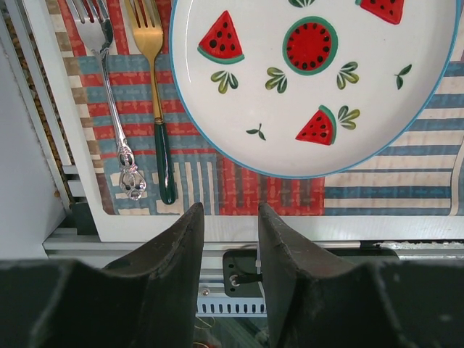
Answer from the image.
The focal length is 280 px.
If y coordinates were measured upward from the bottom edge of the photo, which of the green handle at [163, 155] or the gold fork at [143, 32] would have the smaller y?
the green handle
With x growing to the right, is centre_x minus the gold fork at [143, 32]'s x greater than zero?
yes
